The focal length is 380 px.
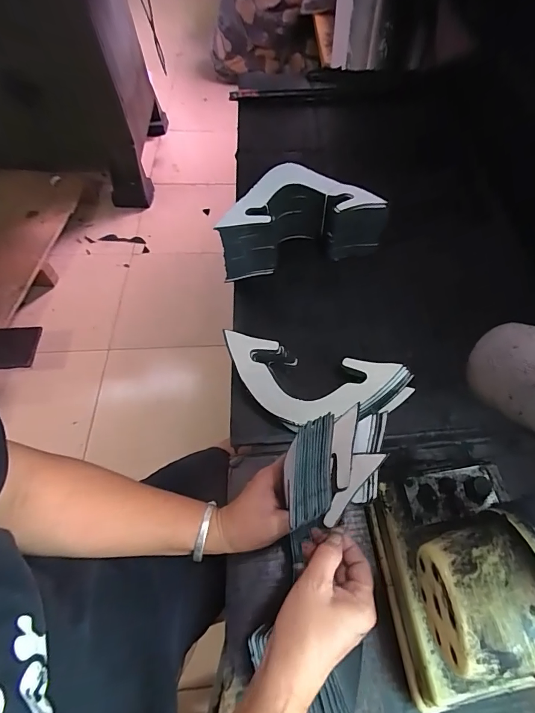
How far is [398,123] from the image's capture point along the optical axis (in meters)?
0.992

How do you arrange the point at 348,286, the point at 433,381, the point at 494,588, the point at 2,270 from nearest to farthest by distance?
the point at 494,588, the point at 433,381, the point at 348,286, the point at 2,270

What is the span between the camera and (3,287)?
159.3 cm

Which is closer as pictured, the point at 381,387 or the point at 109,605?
the point at 109,605

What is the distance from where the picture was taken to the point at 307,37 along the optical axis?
213.8 centimetres

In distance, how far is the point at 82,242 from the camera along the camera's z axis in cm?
187.3

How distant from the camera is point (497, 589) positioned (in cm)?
25.3

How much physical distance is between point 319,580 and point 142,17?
270.9 cm

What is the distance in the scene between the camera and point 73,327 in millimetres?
1658

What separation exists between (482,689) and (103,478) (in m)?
0.411

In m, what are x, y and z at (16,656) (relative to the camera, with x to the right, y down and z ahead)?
(-0.137, 0.169, 0.242)

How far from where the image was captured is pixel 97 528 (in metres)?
0.392

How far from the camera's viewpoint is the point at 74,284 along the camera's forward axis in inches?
70.04

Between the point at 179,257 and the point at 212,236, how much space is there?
182 millimetres

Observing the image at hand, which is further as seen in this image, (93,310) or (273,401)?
(93,310)

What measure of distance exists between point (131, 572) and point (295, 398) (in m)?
0.261

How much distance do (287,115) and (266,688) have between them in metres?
1.150

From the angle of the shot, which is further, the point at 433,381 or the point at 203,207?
the point at 203,207

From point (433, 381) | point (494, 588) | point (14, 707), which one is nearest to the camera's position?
point (14, 707)

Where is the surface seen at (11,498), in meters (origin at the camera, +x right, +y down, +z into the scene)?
(-0.219, 0.124, 0.379)

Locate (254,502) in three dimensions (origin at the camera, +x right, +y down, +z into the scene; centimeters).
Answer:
(-0.6, 15.2, 41.1)

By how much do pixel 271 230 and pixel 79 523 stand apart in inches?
18.04

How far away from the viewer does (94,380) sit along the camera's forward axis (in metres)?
1.529
